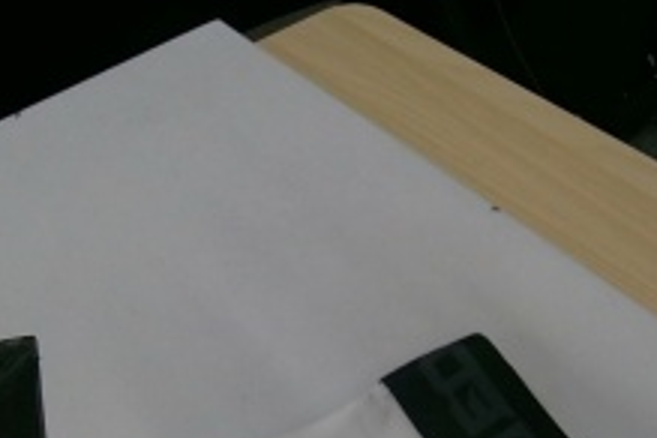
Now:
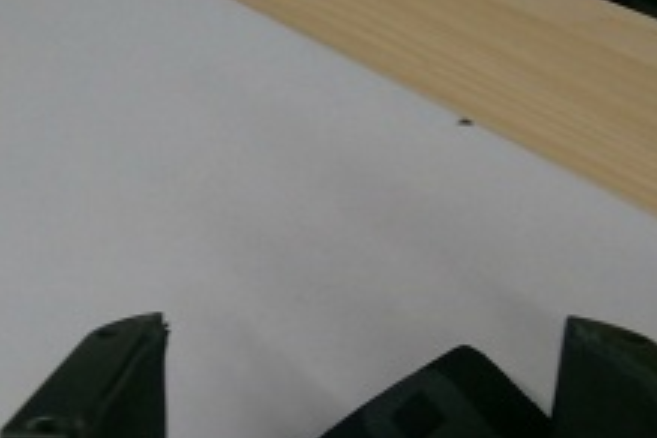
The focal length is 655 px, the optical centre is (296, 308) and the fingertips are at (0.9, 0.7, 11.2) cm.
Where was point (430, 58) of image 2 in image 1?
[477, 161]
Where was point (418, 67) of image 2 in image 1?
[468, 166]
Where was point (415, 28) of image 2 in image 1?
[470, 138]
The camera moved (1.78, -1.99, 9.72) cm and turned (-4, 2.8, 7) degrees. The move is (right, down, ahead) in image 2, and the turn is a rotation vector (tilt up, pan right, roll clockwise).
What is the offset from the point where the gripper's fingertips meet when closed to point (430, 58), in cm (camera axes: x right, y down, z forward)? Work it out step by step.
Same point in image 1: (477, 161)
Lens distortion: small
Without the rotation = (477, 161) rotated by (4, -2.8, -7) degrees = (424, 95)
Disparity in y = 95 − 58 = 37 px
Pixels from centre = 95 − 308 = -213 px
Depth = (focal length × move down − pixels from centre × move ahead) ÷ disparity = (655 × (-1.99) − (-213) × 9.72) ÷ 37 = (-1303.45 − (-2070.36)) ÷ 37 = 766.91 ÷ 37 = 20.7 cm
Right of the camera = (x − centre x) × depth ÷ focal length = (430 − 296) × 20.7 ÷ 655 = 4.2 cm
Down from the camera = (y − centre y) × depth ÷ focal length = (58 − 308) × 20.7 ÷ 655 = -7.9 cm
Offset = (right, down, depth) − fingertips = (4.2, -7.9, 20.7) − (0.9, 0.7, 11.2) = (3.3, -8.6, 9.5) cm
Between the fingers? no
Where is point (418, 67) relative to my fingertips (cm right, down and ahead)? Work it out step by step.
Same point in image 1: (468, 166)
Lens distortion: small
Without the rotation = (468, 166) rotated by (4, -2.8, -7) degrees = (416, 101)
Disparity in y = 101 − 67 = 34 px
Pixels from centre = 101 − 308 = -207 px
Depth = (focal length × move down − pixels from centre × move ahead) ÷ disparity = (655 × (-1.99) − (-207) × 9.72) ÷ 34 = (-1303.45 − (-2012.04)) ÷ 34 = 708.59 ÷ 34 = 20.8 cm
Right of the camera = (x − centre x) × depth ÷ focal length = (418 − 296) × 20.8 ÷ 655 = 3.9 cm
Down from the camera = (y − centre y) × depth ÷ focal length = (67 − 308) × 20.8 ÷ 655 = -7.7 cm
Offset = (right, down, depth) − fingertips = (3.9, -7.7, 20.8) − (0.9, 0.7, 11.2) = (3.0, -8.4, 9.6) cm
Between the fingers? no
